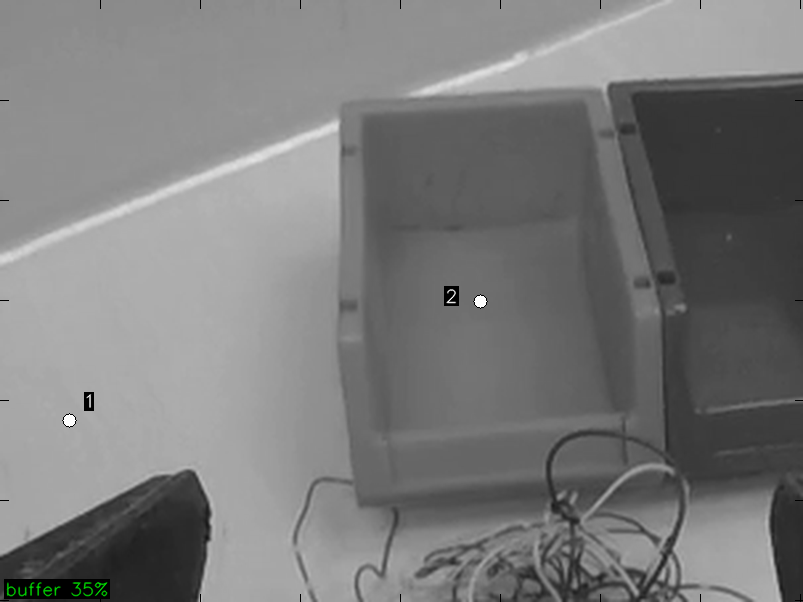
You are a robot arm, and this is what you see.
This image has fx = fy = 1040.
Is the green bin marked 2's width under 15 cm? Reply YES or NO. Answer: YES
